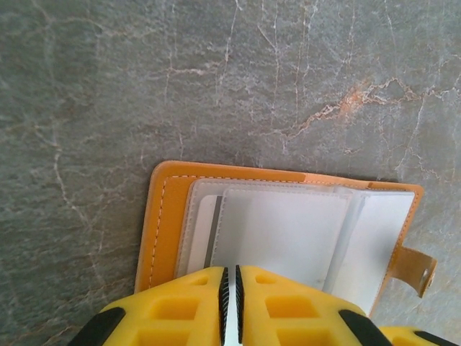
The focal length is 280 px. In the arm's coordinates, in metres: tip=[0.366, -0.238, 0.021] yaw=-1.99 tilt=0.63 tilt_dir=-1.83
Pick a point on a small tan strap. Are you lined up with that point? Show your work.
Small tan strap: pixel (413, 268)
Spot straight below the gripper: (216, 264)
Error right in the picture ≈ 0.103 m
Error up in the picture ≈ -0.034 m
Picture right, in the arm's axes = (cos(yaw), sin(yaw)) = (cos(-1.99), sin(-1.99)) = (-0.407, -0.913)
Picture up, in the arm's axes = (-sin(yaw), cos(yaw)) = (0.913, -0.407)
Move = error right * picture right + error up * picture up = 0.103 * (-0.407, -0.913) + (-0.034) * (0.913, -0.407) = (-0.073, -0.080) m
New position = tip + move = (0.366, -0.238) + (-0.073, -0.080) = (0.293, -0.318) m
Distance to move = sqrt((-0.073)^2 + (-0.080)^2) = 0.108 m
Lined up (within 0.02 m)? 0.108 >= 0.02, so no
